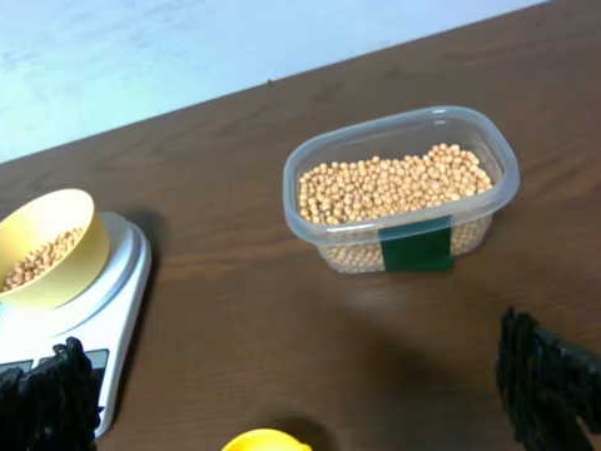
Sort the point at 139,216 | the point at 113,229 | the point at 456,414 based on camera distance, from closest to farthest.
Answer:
the point at 456,414 < the point at 113,229 < the point at 139,216

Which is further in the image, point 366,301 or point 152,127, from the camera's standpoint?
point 152,127

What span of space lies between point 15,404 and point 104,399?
25.6 cm

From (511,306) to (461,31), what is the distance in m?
0.425

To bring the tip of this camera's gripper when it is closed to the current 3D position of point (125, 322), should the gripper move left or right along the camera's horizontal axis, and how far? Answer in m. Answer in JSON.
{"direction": "left", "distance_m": 0.140}

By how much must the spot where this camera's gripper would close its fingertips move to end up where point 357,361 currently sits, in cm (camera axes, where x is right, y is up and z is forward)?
(4.3, -5.8, 18.5)

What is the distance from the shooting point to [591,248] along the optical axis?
293 millimetres

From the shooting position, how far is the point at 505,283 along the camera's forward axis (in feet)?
0.959

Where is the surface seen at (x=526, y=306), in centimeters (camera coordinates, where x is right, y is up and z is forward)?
(15.0, -5.4, 27.7)

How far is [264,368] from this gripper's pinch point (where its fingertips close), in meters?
0.211

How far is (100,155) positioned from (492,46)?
21.93 inches

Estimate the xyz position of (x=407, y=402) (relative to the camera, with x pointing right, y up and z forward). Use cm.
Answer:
(6.6, -11.0, 25.4)

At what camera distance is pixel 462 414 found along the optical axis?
24.2 cm

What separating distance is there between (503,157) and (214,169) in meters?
0.321

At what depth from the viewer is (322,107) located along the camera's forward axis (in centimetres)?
52.0

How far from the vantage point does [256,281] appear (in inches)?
13.85

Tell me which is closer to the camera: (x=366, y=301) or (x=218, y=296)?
(x=366, y=301)

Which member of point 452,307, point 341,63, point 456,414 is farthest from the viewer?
point 341,63

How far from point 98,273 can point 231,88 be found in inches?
14.53

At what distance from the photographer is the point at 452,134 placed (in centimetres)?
32.2

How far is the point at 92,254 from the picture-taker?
334 millimetres

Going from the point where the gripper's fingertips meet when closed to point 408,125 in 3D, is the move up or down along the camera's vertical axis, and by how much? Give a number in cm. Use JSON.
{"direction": "up", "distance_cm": 11.4}

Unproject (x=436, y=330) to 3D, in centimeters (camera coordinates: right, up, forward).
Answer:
(9.2, -7.1, 28.2)

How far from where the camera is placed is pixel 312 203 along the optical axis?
0.309 m

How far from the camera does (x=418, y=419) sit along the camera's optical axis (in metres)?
0.246

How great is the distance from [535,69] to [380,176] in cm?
26.2
